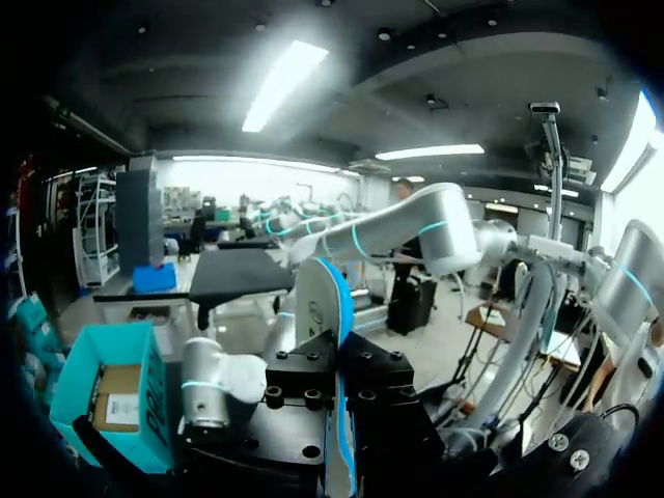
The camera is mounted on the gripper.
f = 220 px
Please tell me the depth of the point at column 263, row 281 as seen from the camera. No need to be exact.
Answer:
53 inches
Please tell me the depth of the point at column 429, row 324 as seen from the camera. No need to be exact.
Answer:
98 inches
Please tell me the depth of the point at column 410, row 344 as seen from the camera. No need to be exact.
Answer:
80 inches
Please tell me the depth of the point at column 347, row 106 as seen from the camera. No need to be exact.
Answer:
115 inches
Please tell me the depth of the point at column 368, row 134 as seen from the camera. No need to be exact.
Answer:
157 inches
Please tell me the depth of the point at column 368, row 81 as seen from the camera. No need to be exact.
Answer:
78 inches
